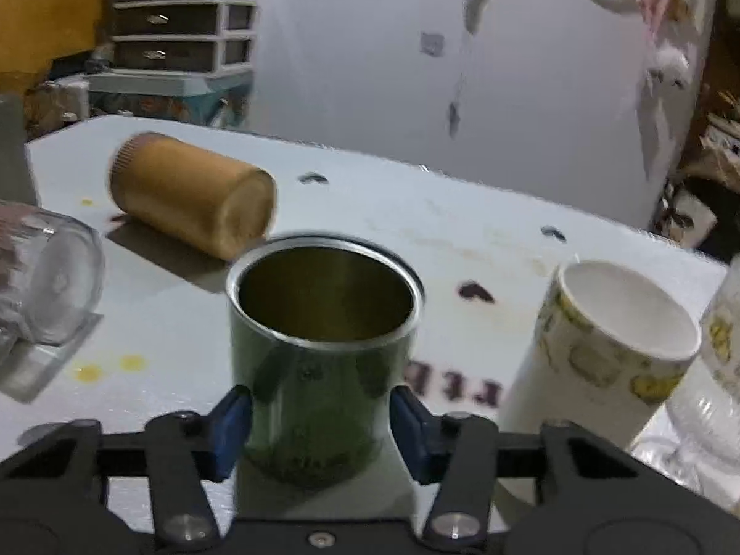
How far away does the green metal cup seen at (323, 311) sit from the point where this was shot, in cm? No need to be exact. 18 cm
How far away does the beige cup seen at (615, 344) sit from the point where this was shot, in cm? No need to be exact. 12 cm
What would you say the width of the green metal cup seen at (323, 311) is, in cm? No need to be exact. 5 cm
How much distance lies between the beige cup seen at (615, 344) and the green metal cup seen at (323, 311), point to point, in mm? 108 mm
